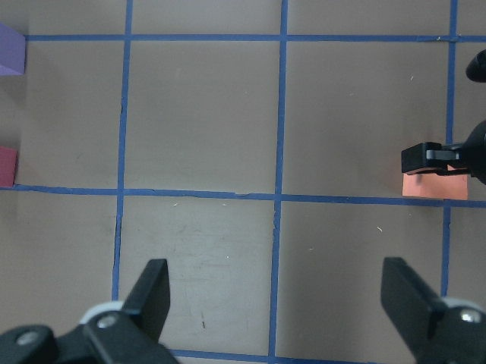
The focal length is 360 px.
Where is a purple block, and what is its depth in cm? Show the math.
Pixel: (12, 42)
Endpoints: (12, 29), (12, 74)
Apparent size = 74 - 29 = 45 px
Physical size ≈ 6.6 cm
Depth = focal length * physical size / apparent size = 360 * 6.6 / 45 = 52.8 cm
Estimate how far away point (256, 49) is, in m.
0.533
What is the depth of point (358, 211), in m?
0.515
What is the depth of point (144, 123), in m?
0.543
